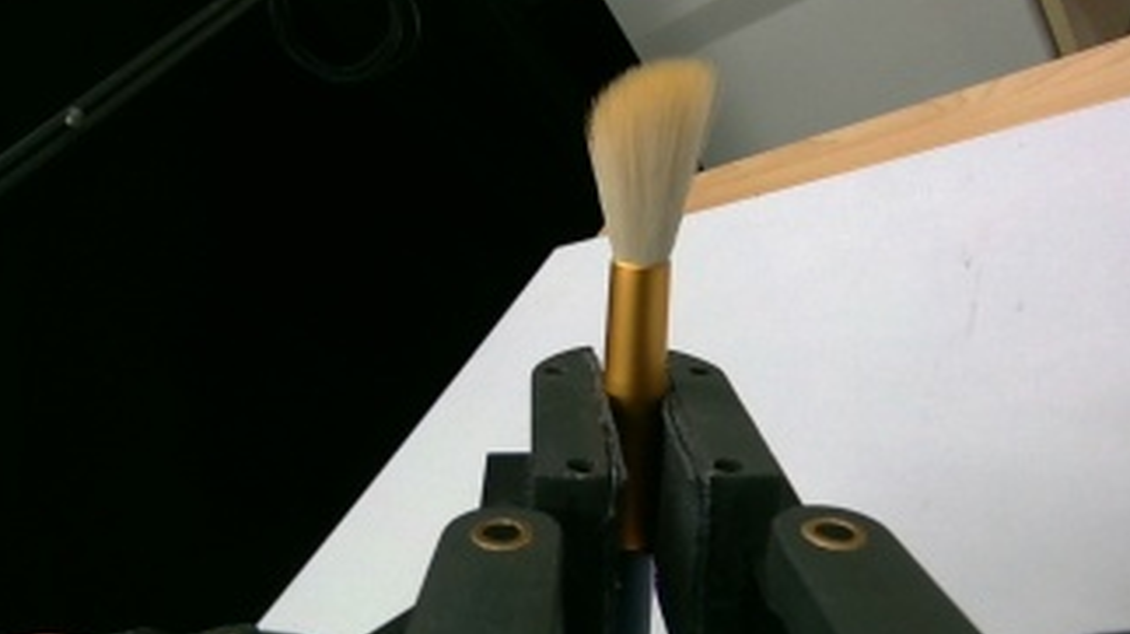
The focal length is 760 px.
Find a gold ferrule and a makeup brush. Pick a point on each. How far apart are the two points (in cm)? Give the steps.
Gold ferrule: at (634, 359), depth ≈ 9.6 cm
Makeup brush: at (652, 106), depth ≈ 8.5 cm
Offset across the image ≈ 2.8 cm
Depth offset = 9.6 - 8.5 = 1.1 cm
Distance = √(offset across the image² + depth offset²) = √(2.8² + 1.1²) = 3.0 cm
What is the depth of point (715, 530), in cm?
7.8
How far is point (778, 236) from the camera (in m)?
0.421
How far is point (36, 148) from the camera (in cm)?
107.1
